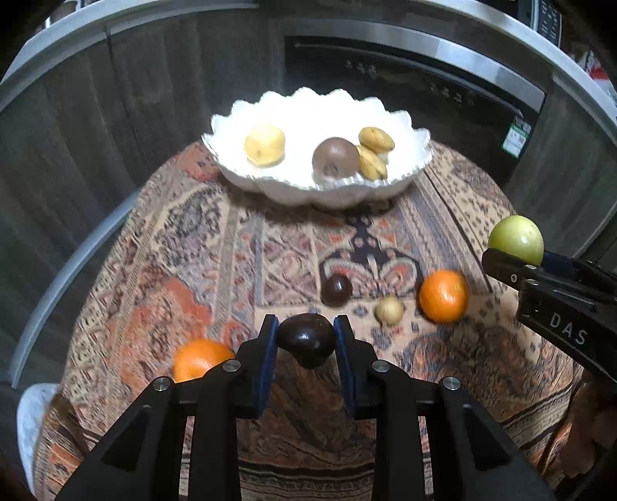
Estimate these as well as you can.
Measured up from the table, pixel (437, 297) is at 1.0 inches.
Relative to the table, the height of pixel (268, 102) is 2.4 inches.
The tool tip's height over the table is 2.0 inches.
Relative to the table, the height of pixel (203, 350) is 1.4 inches.
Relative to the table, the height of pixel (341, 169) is 1.4 inches.
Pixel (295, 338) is 2.9 inches above the table.
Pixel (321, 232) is 0.0 inches above the table.
